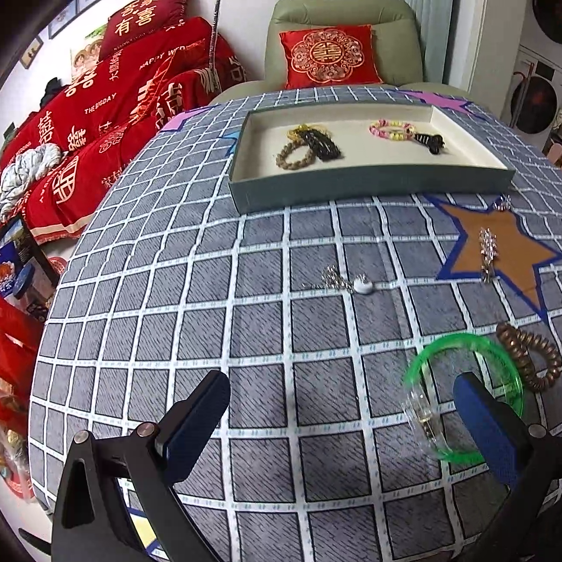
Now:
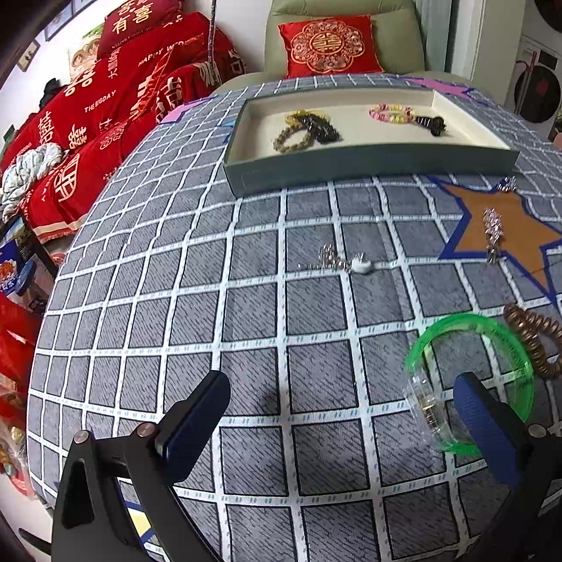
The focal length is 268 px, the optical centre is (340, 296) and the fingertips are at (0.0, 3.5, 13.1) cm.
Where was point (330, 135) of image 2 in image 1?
[332, 152]
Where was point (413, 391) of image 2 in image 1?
[411, 405]
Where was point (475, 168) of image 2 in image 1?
[472, 187]
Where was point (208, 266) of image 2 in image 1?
[214, 282]
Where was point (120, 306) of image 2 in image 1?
[125, 318]
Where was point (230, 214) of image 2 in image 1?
[234, 230]
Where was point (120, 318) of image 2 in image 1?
[125, 331]
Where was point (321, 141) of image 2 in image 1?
[323, 158]
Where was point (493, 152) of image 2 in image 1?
[490, 172]
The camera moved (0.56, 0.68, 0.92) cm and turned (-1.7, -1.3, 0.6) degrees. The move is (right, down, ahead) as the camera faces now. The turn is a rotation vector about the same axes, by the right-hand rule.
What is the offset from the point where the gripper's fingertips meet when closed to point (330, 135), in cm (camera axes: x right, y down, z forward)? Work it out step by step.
Same point in image 1: (332, 152)
Lens distortion: too large to triangulate
Depth ~ 24.4 cm
Right of the camera ~ -1.0 cm
Down from the camera ~ -16.8 cm
From the fingertips = (right, down, depth) - fingertips = (-1.0, -16.8, 24.4) - (0.0, 3.5, 13.1) = (-1.0, -20.3, 11.3) cm
Would closing now pinch that exact spot? no
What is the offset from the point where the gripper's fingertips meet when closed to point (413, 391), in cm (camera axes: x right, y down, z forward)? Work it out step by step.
Same point in image 1: (411, 405)
Lens distortion: too large to triangulate
Depth ~ 12.7 cm
Right of the camera ~ 3.7 cm
Down from the camera ~ 4.9 cm
From the fingertips = (right, down, depth) - fingertips = (3.7, 4.9, 12.7) - (0.0, 3.5, 13.1) = (3.7, 1.4, -0.4) cm
Would closing now pinch that exact spot? maybe
